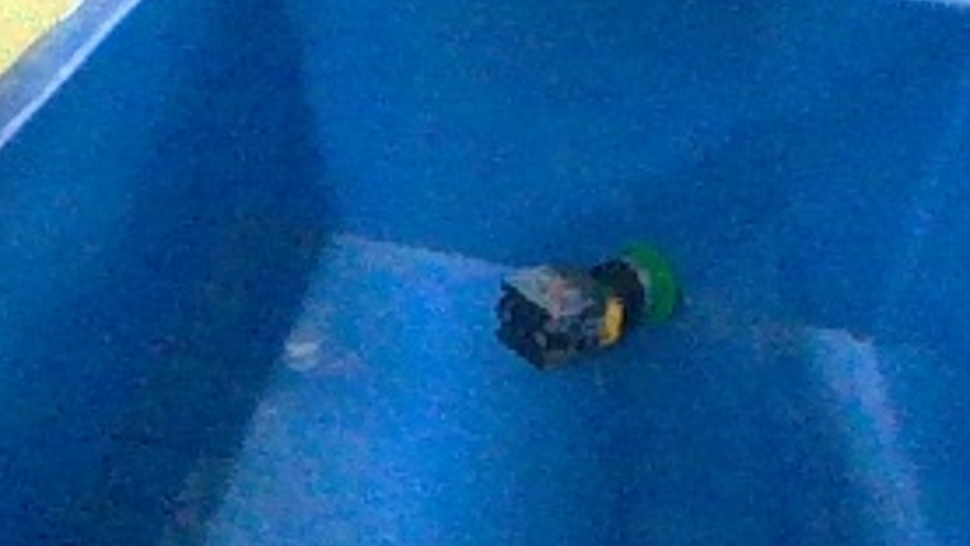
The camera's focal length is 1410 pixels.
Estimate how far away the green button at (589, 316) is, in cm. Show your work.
Actual size: about 3.7 cm
Endpoints: (581, 269), (596, 351)
Size in the image = sqrt((596 - 581)^2 + (351 - 269)^2) = 83 px
Distance = focal length * actual size / size in the image = 1410 * 3.7 / 83 = 62.9 cm
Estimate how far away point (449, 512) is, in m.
0.520
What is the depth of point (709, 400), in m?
0.602
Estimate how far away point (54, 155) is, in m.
0.402
